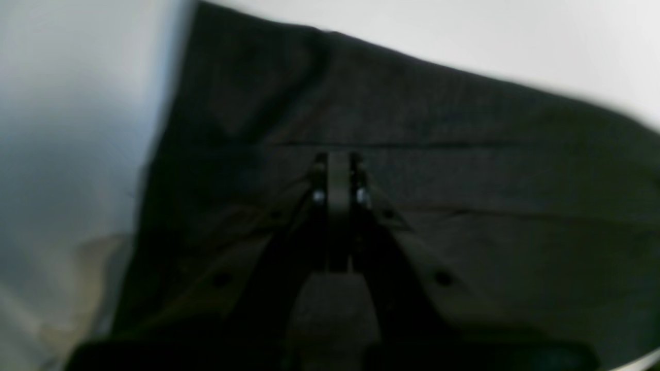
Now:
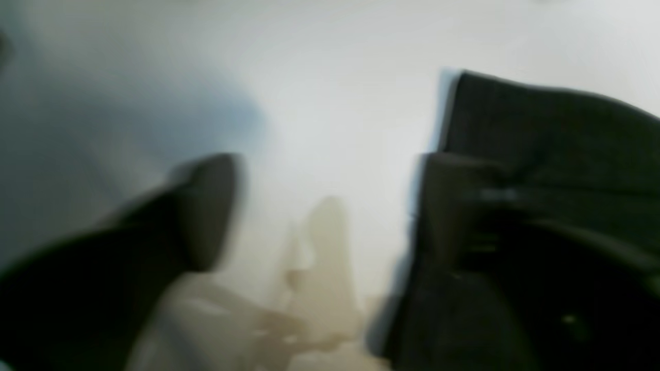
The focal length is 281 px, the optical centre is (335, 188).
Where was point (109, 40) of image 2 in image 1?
out of view
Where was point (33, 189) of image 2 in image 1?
out of view
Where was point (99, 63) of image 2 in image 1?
out of view
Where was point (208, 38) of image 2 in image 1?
out of view
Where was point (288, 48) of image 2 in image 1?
out of view
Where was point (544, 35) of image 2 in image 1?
out of view
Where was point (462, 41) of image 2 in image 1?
out of view
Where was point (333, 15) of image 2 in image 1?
out of view
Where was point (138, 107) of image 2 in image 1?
out of view
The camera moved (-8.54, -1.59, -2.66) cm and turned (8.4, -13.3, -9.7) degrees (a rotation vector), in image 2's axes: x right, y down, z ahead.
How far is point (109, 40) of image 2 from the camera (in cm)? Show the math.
Match in image 1: out of view, so can't triangulate
Estimated depth ≈ 23.0 cm
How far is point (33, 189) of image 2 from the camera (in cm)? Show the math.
Match in image 1: out of view, so can't triangulate
Estimated depth ≈ 21.7 cm
